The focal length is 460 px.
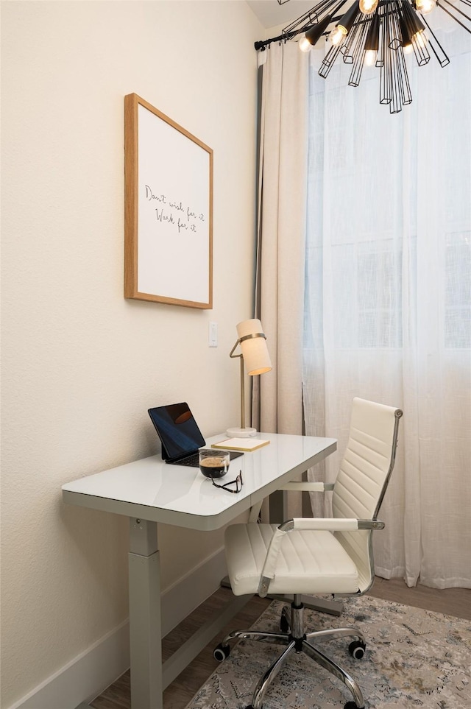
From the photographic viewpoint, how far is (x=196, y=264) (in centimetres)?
208

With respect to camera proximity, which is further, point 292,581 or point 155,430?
point 155,430

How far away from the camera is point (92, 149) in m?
1.55

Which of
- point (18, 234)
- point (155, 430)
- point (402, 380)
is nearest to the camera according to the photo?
point (18, 234)

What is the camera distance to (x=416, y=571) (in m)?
2.31

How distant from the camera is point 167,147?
1.87 meters

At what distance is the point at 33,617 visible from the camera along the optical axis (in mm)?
1355

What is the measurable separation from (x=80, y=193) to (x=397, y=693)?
1.95 metres

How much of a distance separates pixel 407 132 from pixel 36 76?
1787 millimetres

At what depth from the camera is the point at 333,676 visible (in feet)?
5.34

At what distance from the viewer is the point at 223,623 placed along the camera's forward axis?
1847mm

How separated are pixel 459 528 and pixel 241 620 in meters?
1.17

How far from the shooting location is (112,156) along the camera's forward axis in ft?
5.34

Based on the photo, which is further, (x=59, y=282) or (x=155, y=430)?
(x=155, y=430)

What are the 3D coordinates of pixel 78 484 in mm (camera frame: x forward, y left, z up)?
(1420, 481, -397)

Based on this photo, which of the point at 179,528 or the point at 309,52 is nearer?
the point at 179,528

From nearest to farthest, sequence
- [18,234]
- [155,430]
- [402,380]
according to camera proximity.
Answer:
[18,234], [155,430], [402,380]

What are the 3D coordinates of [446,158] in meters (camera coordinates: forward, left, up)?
(2.29, -1.04, 0.97)

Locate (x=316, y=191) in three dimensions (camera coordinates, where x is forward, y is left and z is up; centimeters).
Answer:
(261, -45, 92)

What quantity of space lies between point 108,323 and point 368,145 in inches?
68.7

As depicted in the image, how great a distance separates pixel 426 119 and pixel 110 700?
278 centimetres

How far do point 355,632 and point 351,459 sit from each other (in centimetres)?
62

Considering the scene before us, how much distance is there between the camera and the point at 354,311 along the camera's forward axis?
249 centimetres
